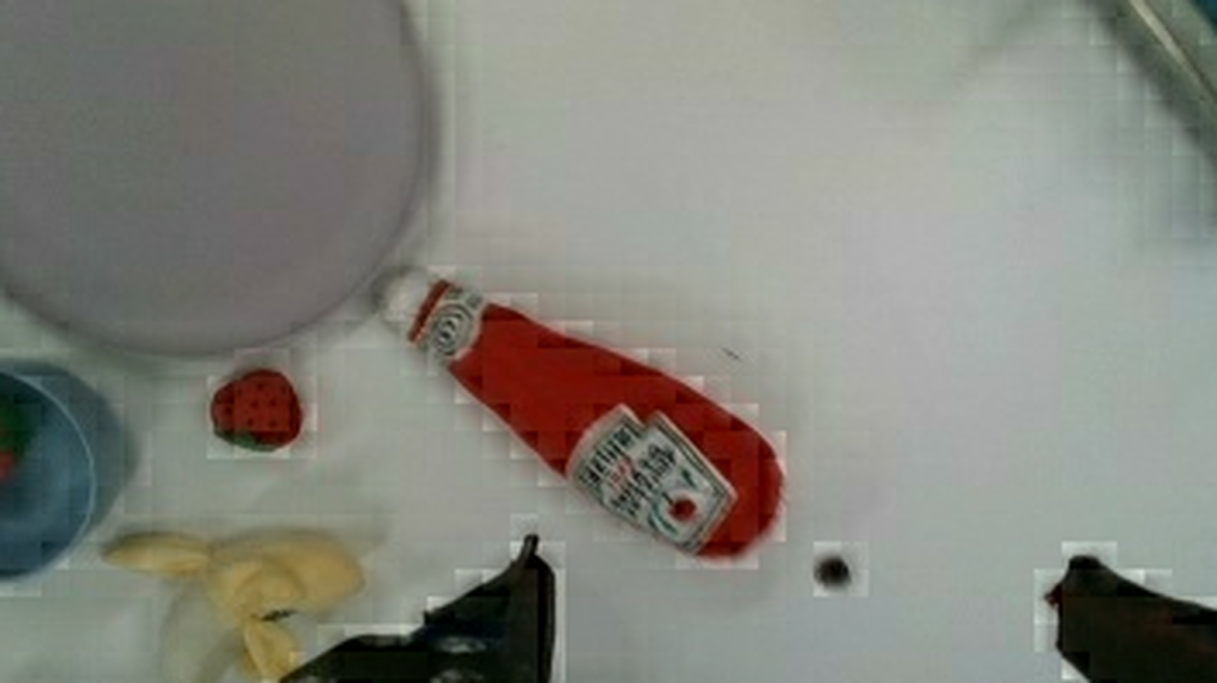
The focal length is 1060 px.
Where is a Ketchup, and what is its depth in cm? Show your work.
Pixel: (667, 460)
Edge pixels: (388, 293), (770, 522)
Size in the image = sqrt((770 - 388)^2 + (522 - 293)^2) = 445 px
Physical size: about 22.5 cm
Distance = focal length * physical size / size in the image = 1060 * 22.5 / 445 = 53.6 cm
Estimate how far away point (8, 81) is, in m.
0.504
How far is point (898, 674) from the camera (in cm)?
52.9
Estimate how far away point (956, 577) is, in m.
0.534
